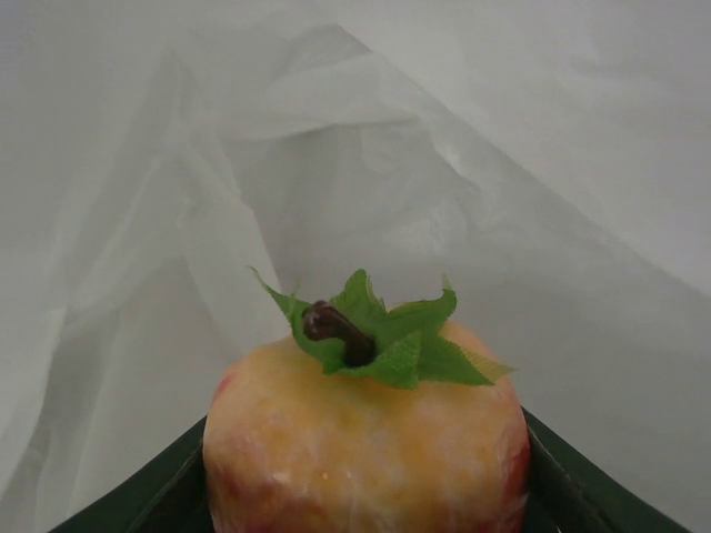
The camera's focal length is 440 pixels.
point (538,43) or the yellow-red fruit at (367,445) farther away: point (538,43)
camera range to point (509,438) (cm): 7.1
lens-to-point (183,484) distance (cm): 6.6
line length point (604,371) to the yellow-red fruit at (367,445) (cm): 12.6
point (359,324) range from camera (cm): 7.8
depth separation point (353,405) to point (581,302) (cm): 10.1
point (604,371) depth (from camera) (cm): 15.4
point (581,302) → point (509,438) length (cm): 11.6
